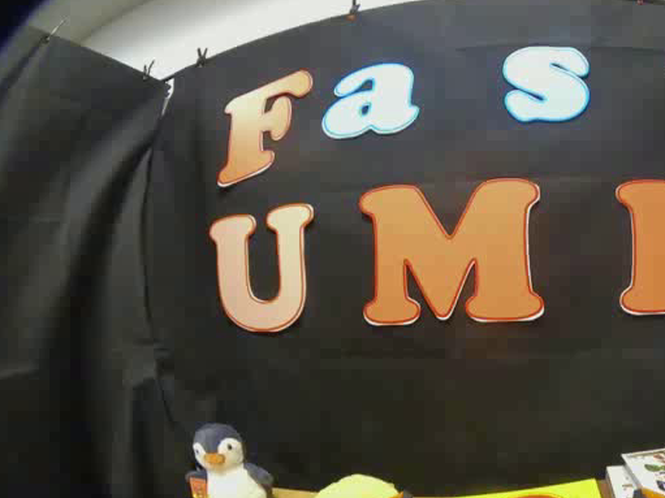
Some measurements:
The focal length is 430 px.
Q: What's the distance from my viewpoint to the spot at (592, 336) (millimetres)? A rough figure will do.
A: 670 mm.
Q: farther from camera: the spot at (478, 271) or the spot at (417, 44)?
A: The spot at (417, 44).
Q: If I'm looking through this camera, how far away is the plush penguin at pixel (232, 473) (millimetres)? A rough figure will do.
A: 670 mm.
